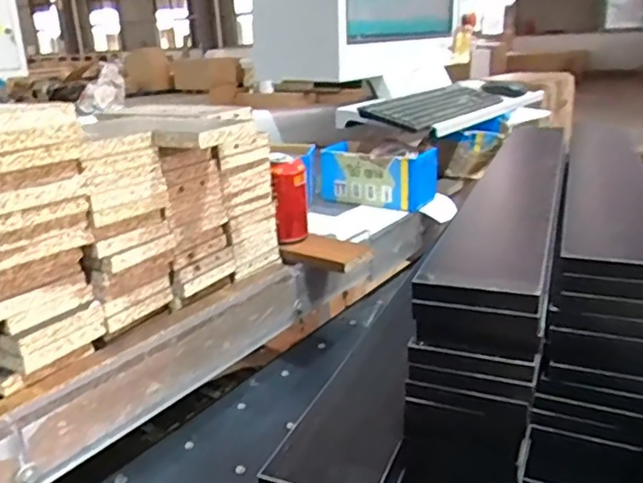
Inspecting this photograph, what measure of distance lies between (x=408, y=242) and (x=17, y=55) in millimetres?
2235

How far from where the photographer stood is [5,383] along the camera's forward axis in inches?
19.90

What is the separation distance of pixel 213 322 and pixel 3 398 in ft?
0.716

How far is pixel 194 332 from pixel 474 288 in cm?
32.7

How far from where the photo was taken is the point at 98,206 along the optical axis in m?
0.545

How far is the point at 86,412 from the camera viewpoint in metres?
0.542

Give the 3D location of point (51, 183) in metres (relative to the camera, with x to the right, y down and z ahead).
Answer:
(-0.231, -0.049, 0.512)

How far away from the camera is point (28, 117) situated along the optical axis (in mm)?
493

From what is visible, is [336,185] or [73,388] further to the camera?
[336,185]

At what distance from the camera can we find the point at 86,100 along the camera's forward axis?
2.508 meters

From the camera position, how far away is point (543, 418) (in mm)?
507

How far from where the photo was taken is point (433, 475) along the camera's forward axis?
0.494 meters

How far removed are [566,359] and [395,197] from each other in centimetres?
56.7

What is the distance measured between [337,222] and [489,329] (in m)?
0.605

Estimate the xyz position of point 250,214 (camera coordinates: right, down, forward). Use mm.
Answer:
(-88, -33, 745)

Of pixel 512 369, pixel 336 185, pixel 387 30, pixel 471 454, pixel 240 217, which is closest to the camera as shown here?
pixel 512 369

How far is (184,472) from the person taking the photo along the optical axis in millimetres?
593

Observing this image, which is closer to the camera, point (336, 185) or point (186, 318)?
point (186, 318)

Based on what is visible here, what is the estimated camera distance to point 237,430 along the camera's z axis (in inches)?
25.21

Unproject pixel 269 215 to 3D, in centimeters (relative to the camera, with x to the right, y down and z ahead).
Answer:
(-6.7, -3.3, 77.4)

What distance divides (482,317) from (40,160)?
0.375m

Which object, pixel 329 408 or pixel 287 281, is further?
pixel 287 281

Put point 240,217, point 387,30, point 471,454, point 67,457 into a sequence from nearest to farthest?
1. point 471,454
2. point 67,457
3. point 240,217
4. point 387,30
